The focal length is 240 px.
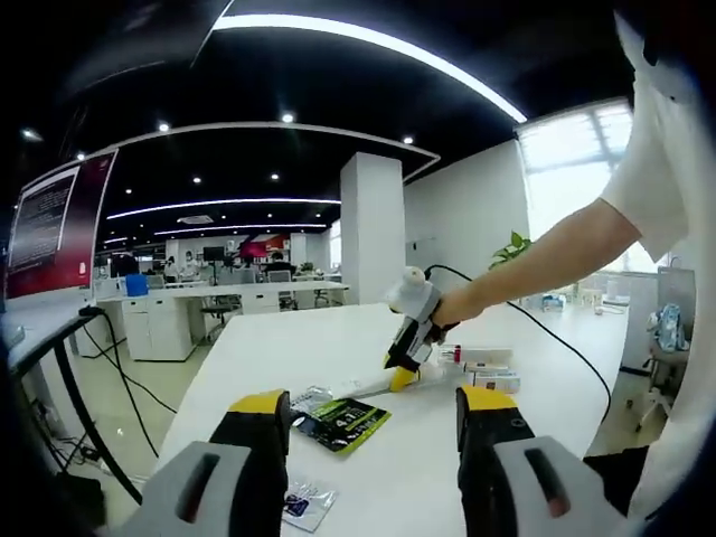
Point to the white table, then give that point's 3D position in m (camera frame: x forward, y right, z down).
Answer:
(336, 347), at (0.592, -0.082, 0.168)

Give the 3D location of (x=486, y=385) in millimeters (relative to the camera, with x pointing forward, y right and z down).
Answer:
(319, 189, 165)

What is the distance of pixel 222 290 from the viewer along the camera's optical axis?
232.3 centimetres

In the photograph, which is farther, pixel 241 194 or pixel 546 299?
pixel 241 194

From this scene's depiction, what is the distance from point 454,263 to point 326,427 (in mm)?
3243

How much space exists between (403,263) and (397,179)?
120.2cm

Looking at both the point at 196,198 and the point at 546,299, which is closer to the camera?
the point at 546,299

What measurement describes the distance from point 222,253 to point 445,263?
4570 millimetres

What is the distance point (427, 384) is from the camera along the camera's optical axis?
38.0 cm

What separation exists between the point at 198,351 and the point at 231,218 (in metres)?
4.073

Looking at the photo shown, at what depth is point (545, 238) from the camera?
246 mm

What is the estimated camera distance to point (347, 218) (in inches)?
128.78

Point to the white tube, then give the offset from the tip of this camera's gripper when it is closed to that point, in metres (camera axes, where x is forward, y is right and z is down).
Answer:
[360, 388], offset (0.251, -0.010, 0.131)

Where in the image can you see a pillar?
[371, 229]

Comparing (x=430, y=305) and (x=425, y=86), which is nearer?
(x=430, y=305)

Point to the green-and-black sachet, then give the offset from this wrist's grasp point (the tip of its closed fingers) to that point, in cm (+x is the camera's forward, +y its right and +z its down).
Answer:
(342, 423), offset (14.6, -3.0, 13.5)

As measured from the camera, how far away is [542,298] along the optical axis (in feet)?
2.887

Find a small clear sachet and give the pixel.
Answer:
[304, 503]

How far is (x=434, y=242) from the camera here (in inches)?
140.21

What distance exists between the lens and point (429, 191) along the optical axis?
3622 mm

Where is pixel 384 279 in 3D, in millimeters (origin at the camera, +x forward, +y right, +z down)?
(3111, 214, -41)

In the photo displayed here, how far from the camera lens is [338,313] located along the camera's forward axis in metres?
1.023
